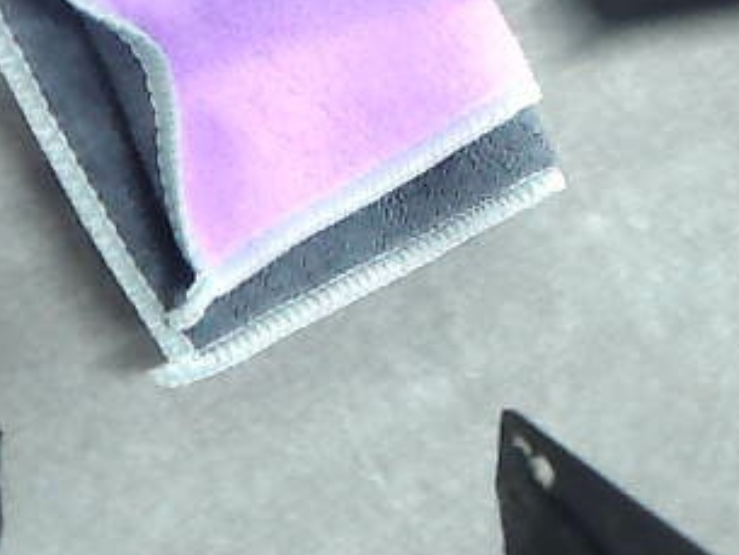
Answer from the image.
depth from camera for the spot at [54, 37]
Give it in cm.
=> 25.4 cm.
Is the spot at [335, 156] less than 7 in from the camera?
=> Nope.
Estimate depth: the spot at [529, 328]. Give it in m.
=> 0.298 m.
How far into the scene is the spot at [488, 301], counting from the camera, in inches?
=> 11.6 in.
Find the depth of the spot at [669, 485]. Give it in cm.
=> 30.5 cm.
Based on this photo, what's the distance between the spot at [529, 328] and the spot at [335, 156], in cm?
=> 7.8 cm.
